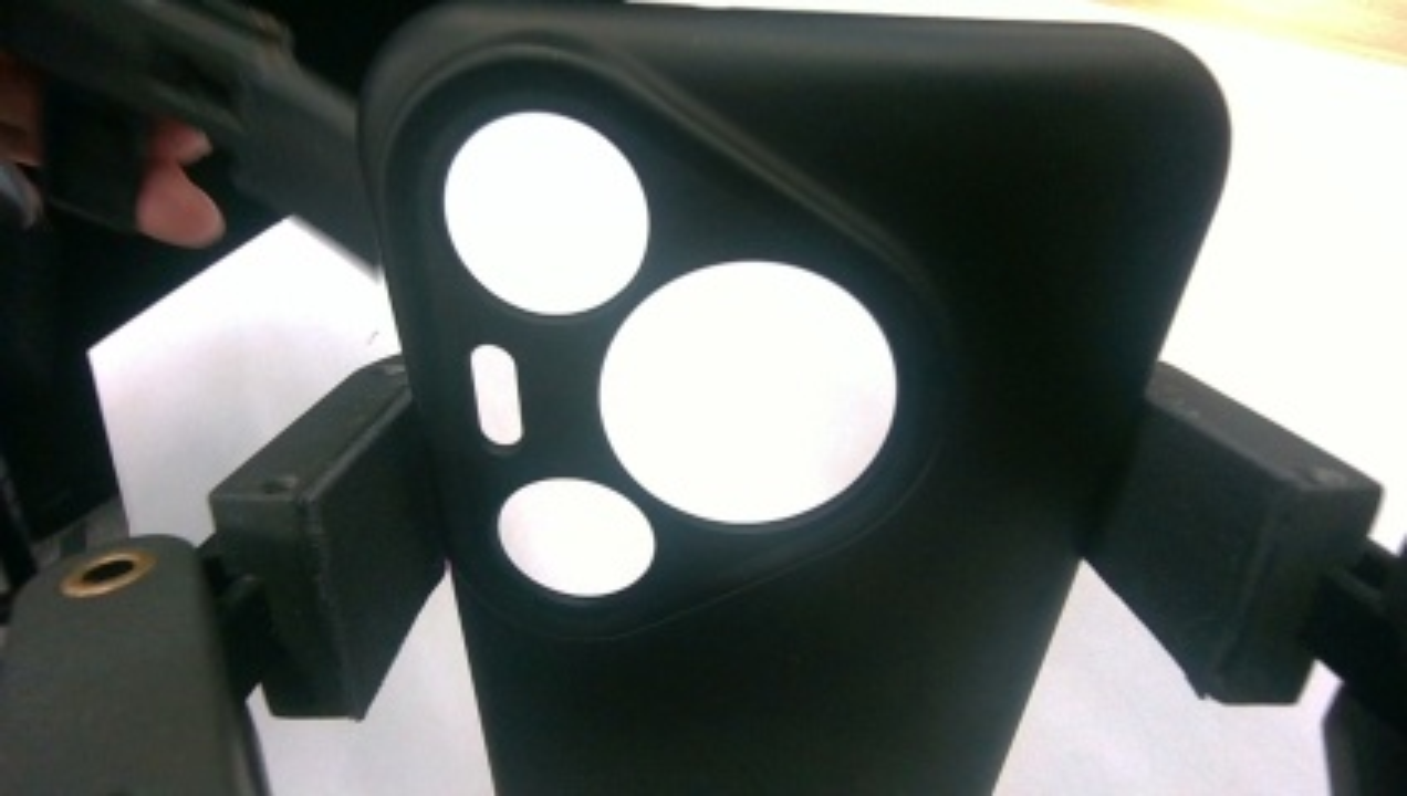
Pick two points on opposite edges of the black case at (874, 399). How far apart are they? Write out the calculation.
Physical span ≈ 7.8 cm
Edge pixels: (416, 399), (1139, 399)
Span in the image = 1139 - 416 = 723 px
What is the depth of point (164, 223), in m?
0.15
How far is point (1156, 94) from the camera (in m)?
0.06
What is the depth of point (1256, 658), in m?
0.07
